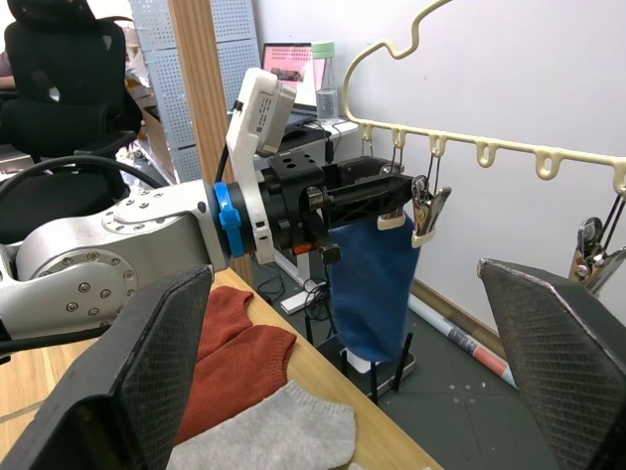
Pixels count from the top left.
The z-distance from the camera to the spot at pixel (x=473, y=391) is 110 centimetres.
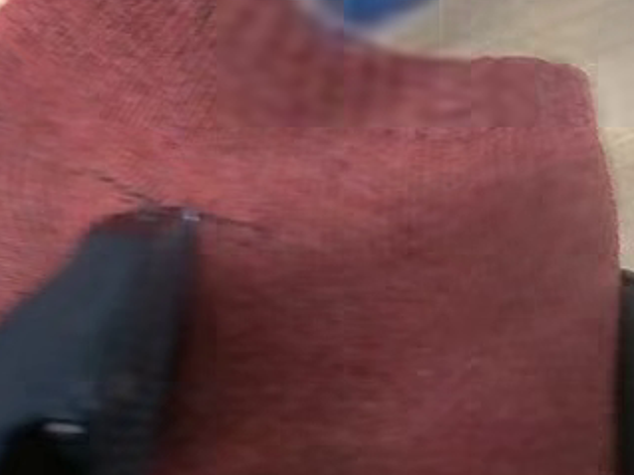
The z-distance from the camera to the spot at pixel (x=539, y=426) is 9 centimetres.
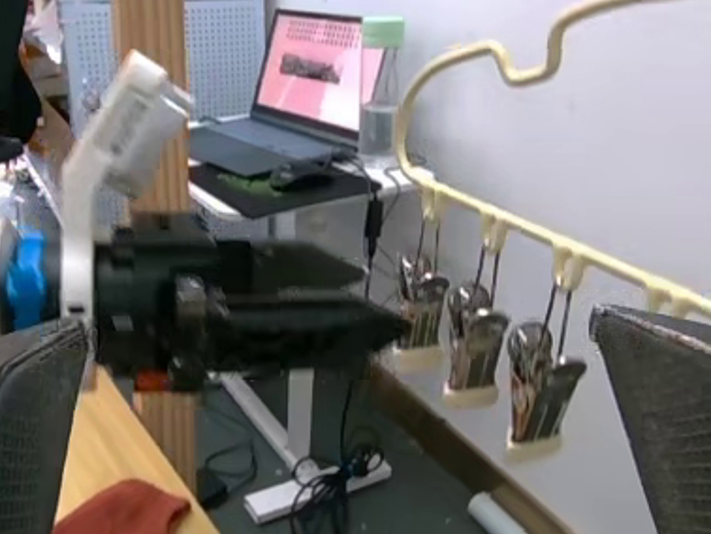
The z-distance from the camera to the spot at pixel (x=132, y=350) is 24 centimetres.
